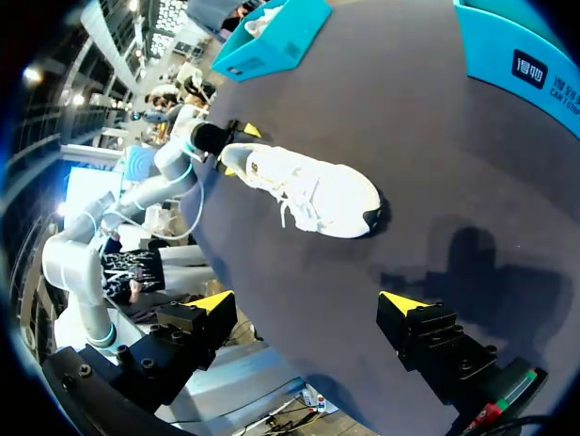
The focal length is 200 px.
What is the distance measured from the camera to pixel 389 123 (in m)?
0.25

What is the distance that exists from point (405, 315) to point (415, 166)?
0.23 meters

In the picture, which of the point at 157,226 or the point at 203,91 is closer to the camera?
the point at 203,91

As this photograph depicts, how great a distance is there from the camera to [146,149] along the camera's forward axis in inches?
93.79

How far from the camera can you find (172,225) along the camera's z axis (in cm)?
377.4

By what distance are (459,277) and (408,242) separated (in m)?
0.09

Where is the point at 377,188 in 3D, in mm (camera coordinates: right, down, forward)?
(125, -43, 264)

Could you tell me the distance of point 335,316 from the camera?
0.29 metres

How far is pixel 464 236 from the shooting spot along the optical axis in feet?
0.56

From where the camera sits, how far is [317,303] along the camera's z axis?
0.32 m

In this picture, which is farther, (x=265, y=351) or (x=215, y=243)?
(x=265, y=351)

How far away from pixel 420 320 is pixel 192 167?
0.67 m

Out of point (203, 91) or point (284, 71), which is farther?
point (203, 91)

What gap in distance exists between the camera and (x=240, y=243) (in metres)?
0.49

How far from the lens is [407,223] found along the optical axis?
23.0cm

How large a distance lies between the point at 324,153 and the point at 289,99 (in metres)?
0.20

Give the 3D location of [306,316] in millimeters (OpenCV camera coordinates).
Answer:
(28, 180, 329)

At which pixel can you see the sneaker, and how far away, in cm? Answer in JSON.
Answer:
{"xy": [308, 189], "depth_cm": 25.0}
